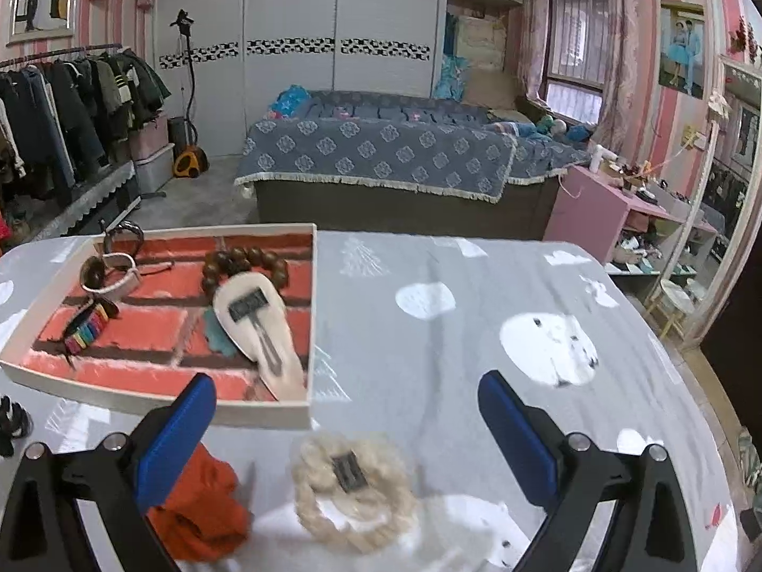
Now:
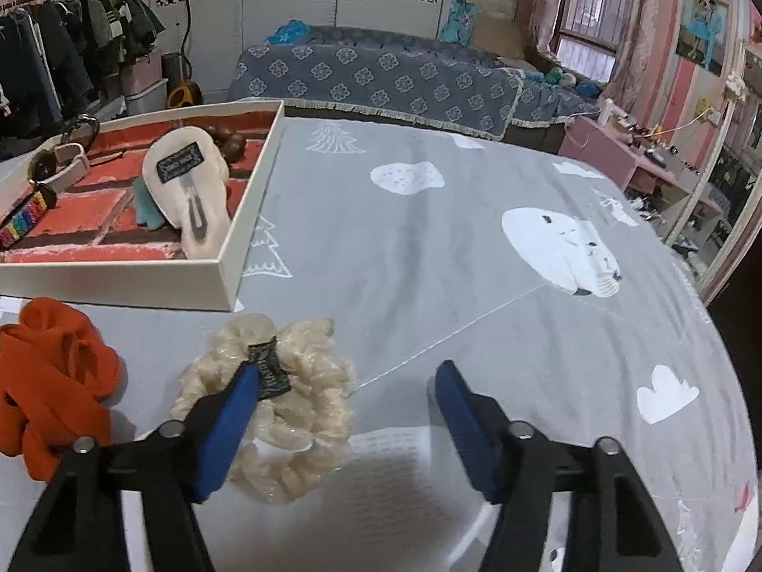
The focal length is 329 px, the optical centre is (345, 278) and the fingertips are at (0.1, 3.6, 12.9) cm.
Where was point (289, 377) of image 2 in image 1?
[366, 478]
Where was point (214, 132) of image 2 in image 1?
[259, 257]
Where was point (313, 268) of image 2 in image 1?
[365, 393]
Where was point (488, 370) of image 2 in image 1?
[491, 459]
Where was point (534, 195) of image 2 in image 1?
[528, 299]
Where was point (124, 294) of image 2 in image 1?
[225, 419]
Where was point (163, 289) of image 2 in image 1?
[258, 418]
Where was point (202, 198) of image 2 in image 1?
[272, 338]
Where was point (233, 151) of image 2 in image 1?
[280, 280]
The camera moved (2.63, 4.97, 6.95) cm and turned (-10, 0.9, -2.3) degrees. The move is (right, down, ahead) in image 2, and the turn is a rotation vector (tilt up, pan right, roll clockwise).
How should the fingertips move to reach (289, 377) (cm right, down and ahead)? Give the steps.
In image 1: (366, 478)
Lens distortion: too large to triangulate
Depth ~ 11.8 cm
Right of the camera ~ -2.1 cm
Down from the camera ~ 3.7 cm
From the fingertips = (right, down, depth) - fingertips = (-2.1, 3.7, 11.8) - (0.1, 3.6, 12.9) = (-2.2, 0.1, -1.1) cm
Between the fingers? maybe
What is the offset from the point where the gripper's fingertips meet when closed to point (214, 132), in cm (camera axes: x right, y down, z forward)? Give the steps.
In image 1: (259, 257)
Lens distortion: too large to triangulate
Depth ~ 27.3 cm
Right of the camera ~ -12.4 cm
Down from the camera ~ -13.9 cm
From the fingertips = (right, down, depth) - fingertips = (-12.4, -13.9, 27.3) - (0.1, 3.6, 12.9) = (-12.5, -17.5, 14.4) cm
Between the fingers? no
